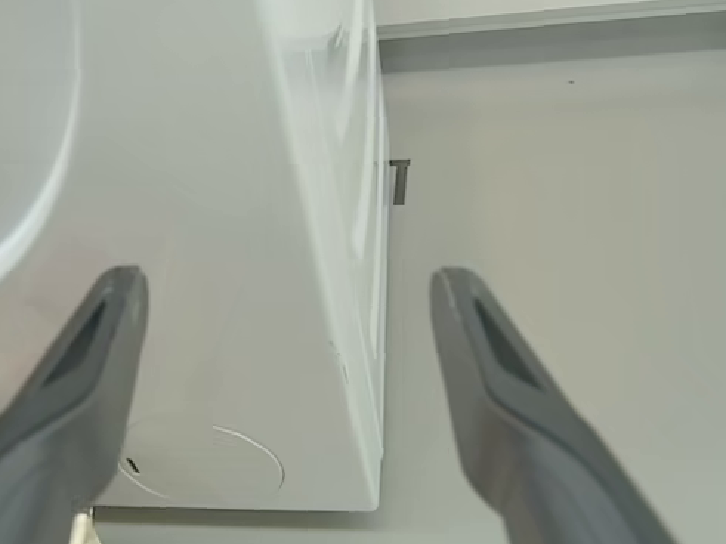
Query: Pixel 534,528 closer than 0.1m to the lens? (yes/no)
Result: Yes
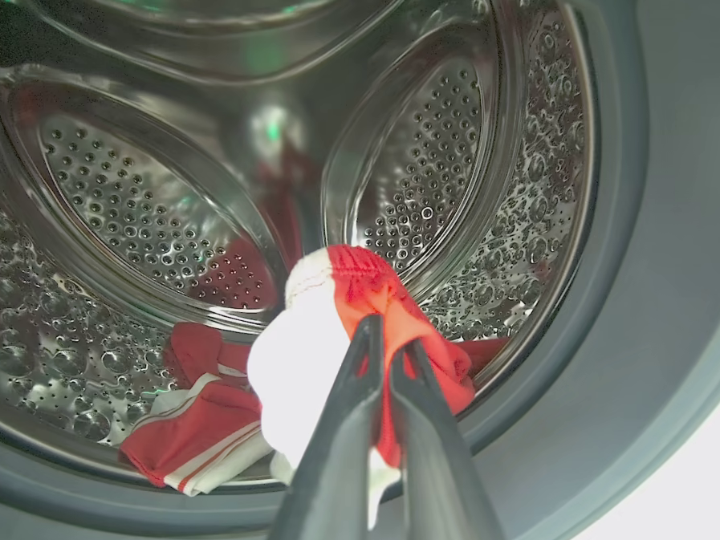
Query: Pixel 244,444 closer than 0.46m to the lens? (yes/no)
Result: Yes
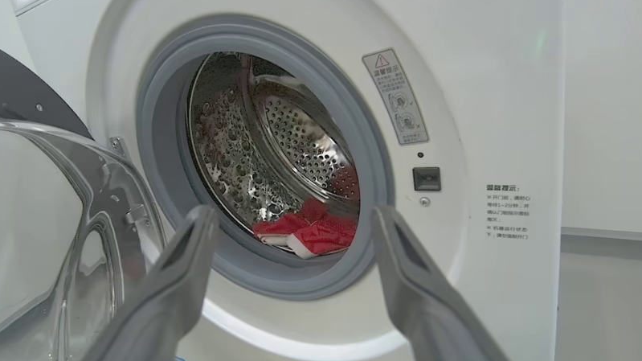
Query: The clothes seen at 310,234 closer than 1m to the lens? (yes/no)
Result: Yes
